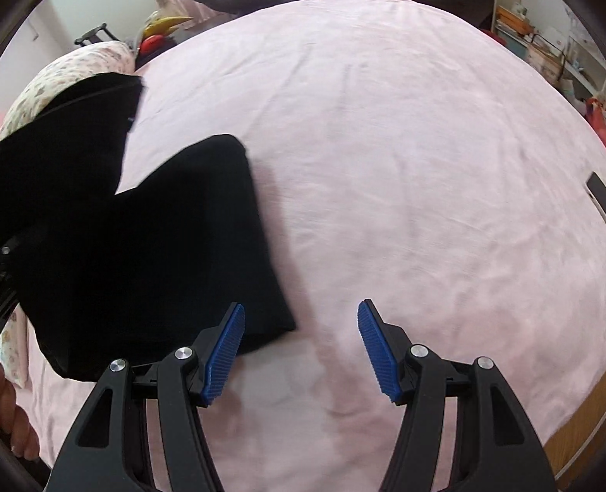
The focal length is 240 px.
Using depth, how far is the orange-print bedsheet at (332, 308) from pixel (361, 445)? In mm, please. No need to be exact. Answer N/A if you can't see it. N/A
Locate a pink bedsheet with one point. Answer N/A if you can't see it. (418, 167)
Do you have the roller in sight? no
